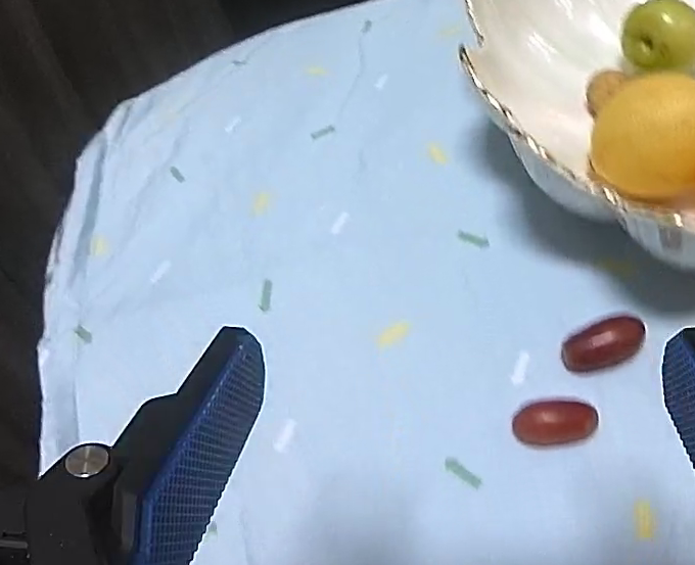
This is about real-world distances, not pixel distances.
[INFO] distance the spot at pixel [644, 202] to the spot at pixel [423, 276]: 10.3cm
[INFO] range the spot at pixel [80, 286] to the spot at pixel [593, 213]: 25.4cm
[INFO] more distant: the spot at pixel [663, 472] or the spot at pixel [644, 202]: the spot at pixel [644, 202]
